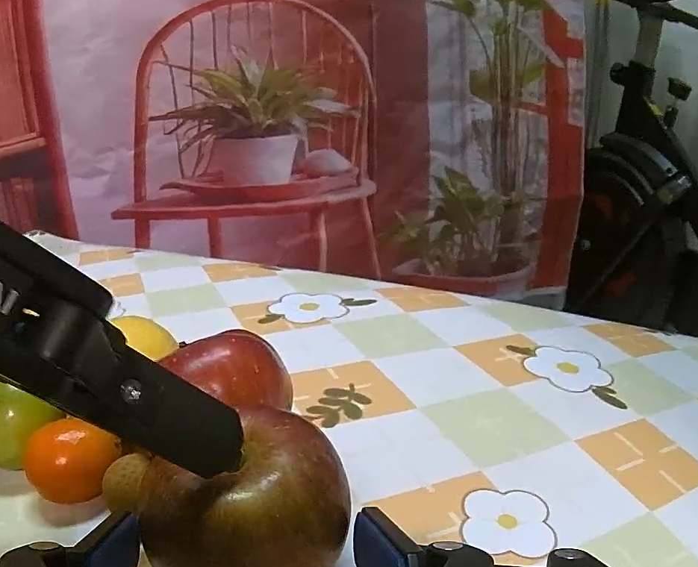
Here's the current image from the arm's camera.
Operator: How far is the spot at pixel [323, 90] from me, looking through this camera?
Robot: It's roughly 92.5 cm from the lens.
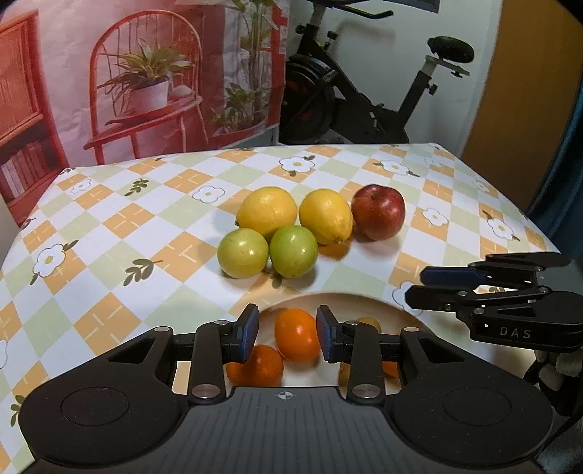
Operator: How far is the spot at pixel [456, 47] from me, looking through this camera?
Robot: It's roughly 65.8 cm from the lens.
